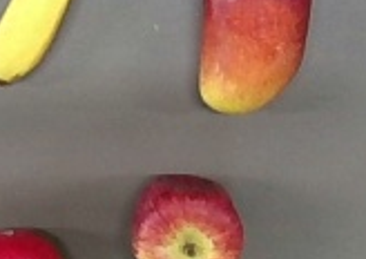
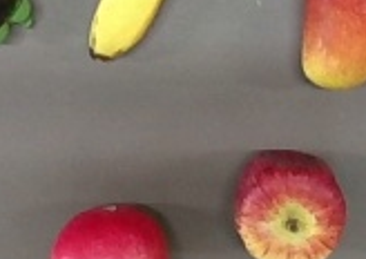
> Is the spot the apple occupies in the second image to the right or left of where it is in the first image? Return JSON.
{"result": "right"}
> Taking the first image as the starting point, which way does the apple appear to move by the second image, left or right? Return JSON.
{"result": "right"}
